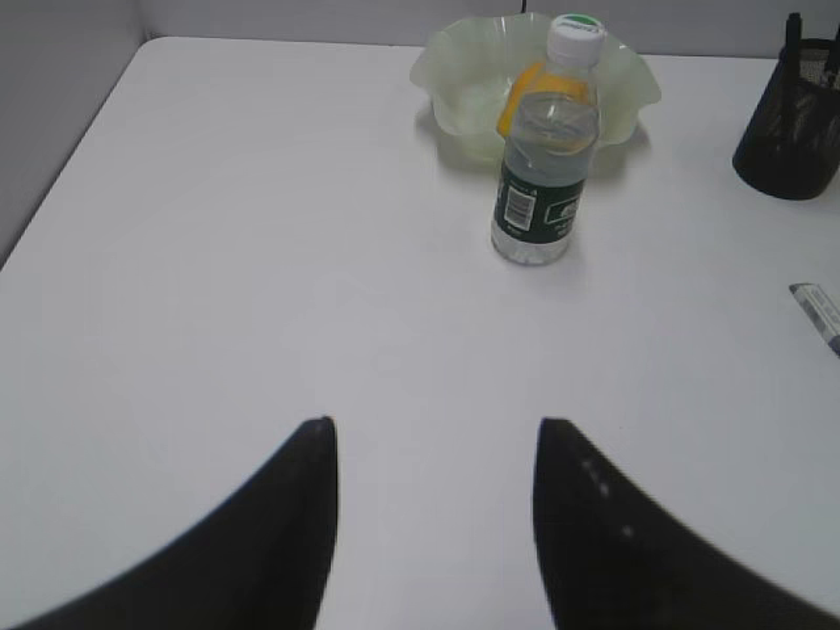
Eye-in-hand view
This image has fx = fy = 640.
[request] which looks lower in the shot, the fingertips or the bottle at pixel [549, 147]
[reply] In the shot, the fingertips appear lower than the bottle at pixel [549, 147].
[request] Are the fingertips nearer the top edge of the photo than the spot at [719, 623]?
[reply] Yes.
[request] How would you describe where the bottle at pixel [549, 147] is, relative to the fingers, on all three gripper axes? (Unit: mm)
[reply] 76mm right, 15mm up and 312mm forward, gripper frame.
